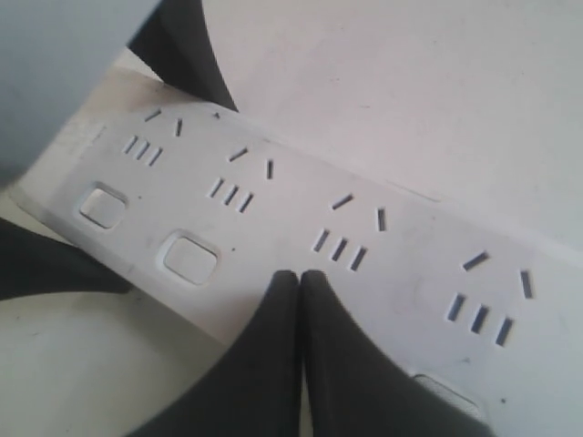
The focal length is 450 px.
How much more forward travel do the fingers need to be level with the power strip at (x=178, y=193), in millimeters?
27mm
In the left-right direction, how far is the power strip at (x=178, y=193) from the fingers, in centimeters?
Left by 3cm
